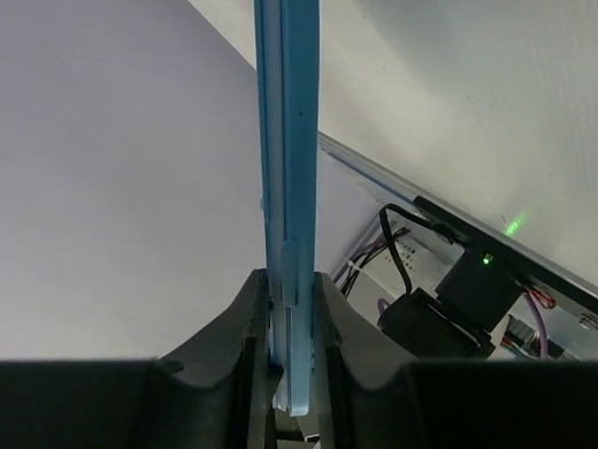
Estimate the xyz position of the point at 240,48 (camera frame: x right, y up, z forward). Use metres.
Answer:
(-0.055, 0.165, 0.419)

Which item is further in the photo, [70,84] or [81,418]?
[70,84]

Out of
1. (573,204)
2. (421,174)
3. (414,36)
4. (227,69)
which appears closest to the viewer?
(414,36)

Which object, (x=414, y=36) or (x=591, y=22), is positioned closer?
(x=591, y=22)

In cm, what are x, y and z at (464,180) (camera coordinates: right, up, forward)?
(11.2, 3.0, 30.4)

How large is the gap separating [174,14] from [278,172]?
0.400m

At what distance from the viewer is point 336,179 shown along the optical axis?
0.705 meters

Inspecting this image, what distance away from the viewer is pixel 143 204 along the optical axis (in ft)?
1.739

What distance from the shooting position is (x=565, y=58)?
0.416ft

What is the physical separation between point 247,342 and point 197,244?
1.770ft

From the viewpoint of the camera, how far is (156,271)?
59.2 centimetres

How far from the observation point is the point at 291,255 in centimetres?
12.4

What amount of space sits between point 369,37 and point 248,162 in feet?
1.300

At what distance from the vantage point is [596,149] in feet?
0.519

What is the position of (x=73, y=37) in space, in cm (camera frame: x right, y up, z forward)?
(-20.6, 17.0, 40.3)

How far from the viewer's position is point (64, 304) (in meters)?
0.535

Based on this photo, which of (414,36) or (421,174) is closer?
(414,36)

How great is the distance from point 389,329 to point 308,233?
0.313 m

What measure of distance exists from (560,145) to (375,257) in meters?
0.636

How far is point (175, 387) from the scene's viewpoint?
1.52 inches

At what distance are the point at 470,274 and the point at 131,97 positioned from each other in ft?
1.232

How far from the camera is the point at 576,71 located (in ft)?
0.424

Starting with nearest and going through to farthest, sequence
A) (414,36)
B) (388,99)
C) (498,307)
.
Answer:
(414,36)
(388,99)
(498,307)
